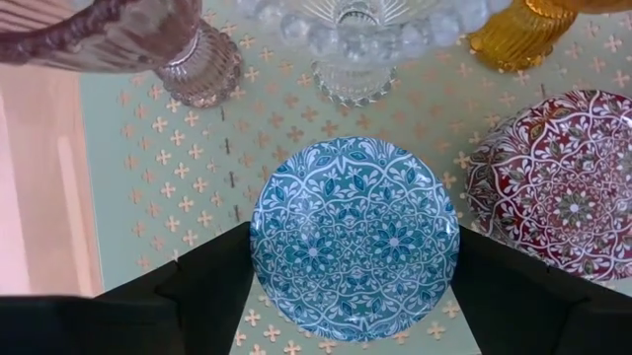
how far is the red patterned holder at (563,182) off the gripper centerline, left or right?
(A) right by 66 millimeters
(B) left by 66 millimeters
A
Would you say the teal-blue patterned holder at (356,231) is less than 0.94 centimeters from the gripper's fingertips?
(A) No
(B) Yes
A
